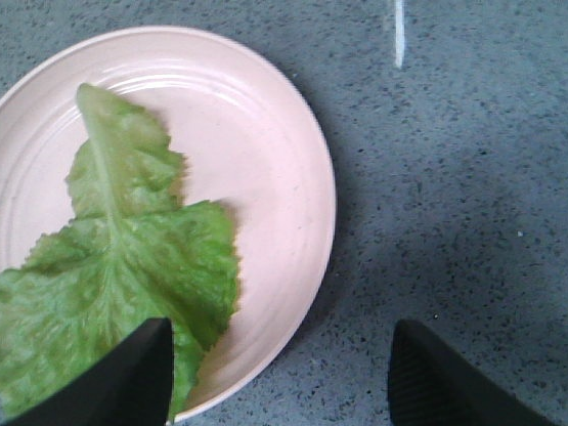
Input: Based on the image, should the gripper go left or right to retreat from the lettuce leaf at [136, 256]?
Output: Right.
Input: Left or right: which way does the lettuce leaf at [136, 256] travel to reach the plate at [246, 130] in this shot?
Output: Right.
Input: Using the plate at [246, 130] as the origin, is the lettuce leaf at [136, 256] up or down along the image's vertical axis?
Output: Down.
